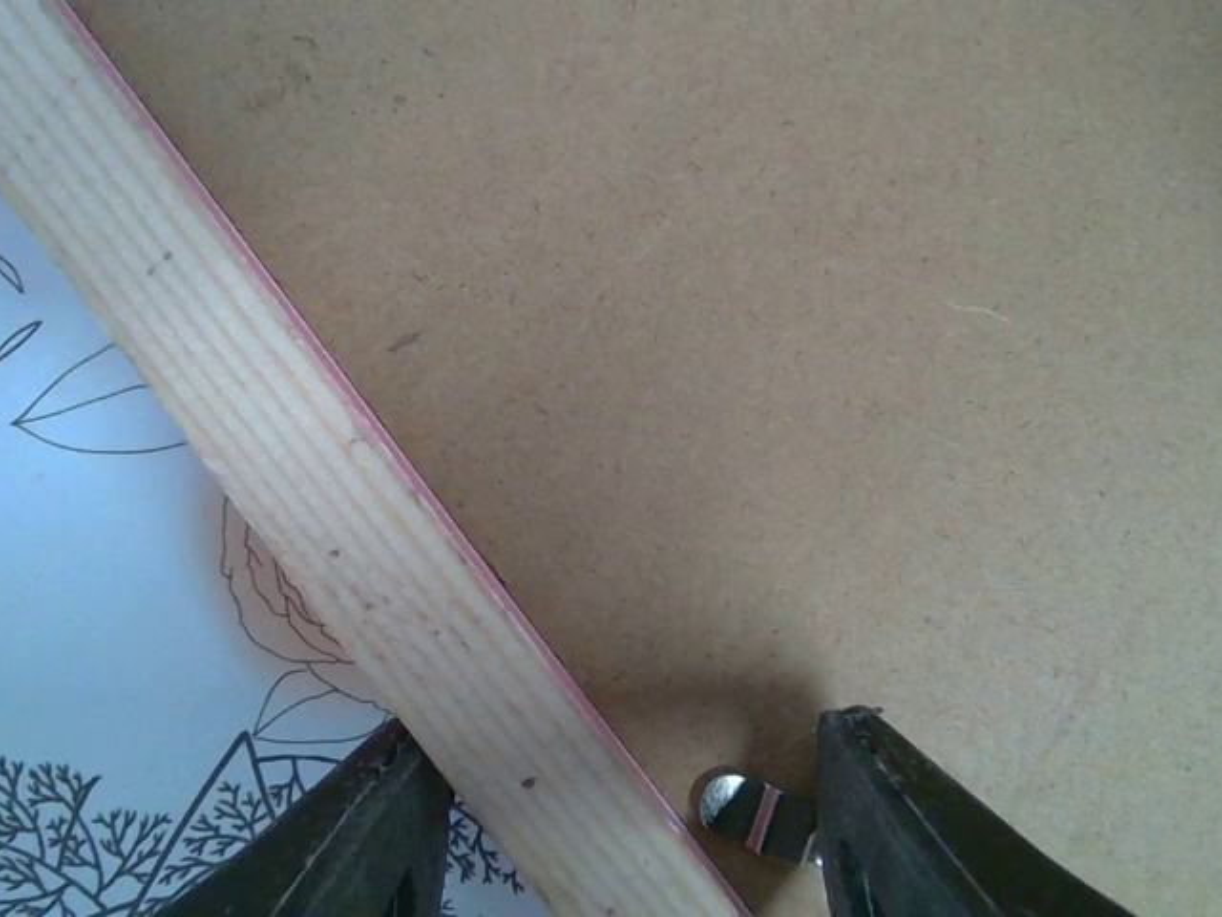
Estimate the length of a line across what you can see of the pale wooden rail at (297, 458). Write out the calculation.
Actual size ≈ 1.6 cm
Edge pixels: (237, 504), (365, 408)
Size in the image = √((365 - 237)² + (504 - 408)²) = 160 px
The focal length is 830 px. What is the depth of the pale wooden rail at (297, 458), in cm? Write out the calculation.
Depth = focal length × actual size / size in the image = 830 × 1.6 / 160 = 8.3 cm
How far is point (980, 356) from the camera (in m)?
0.102
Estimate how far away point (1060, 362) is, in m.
0.103
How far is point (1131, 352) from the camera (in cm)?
10.4
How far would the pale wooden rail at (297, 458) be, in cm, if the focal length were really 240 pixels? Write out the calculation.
Depth = focal length × actual size / size in the image = 240 × 1.6 / 160 = 2.4 cm
